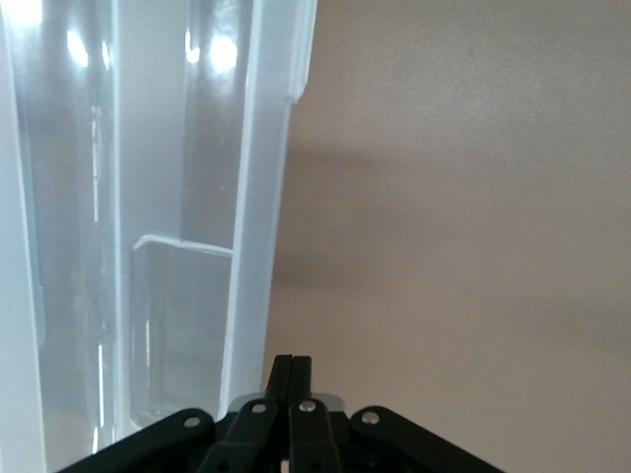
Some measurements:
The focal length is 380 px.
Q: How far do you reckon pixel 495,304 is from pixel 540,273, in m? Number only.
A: 0.041
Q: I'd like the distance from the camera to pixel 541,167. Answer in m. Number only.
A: 0.270
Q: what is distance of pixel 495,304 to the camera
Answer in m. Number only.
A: 0.303
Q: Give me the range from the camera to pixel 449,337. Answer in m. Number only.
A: 0.317
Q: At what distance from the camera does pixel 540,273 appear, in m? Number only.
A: 0.291
